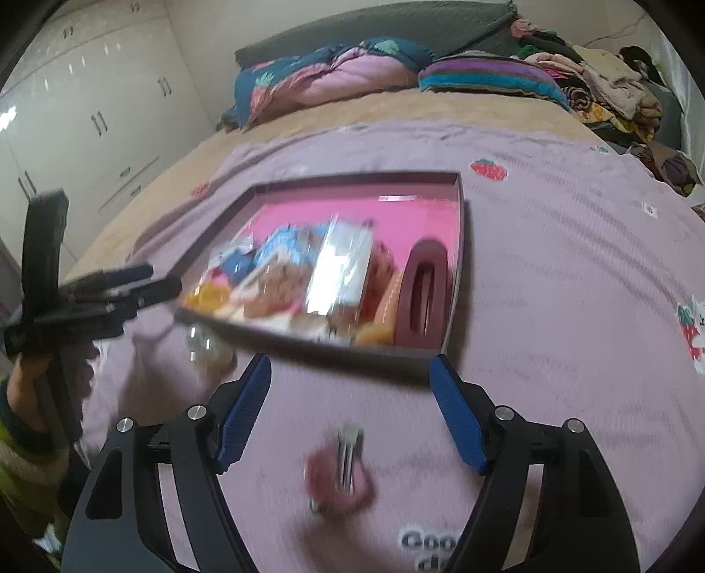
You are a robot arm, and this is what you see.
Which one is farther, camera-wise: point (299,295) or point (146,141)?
Point (146,141).

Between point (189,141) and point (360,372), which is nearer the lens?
Point (360,372).

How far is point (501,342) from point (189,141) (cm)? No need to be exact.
Roughly 292 centimeters.

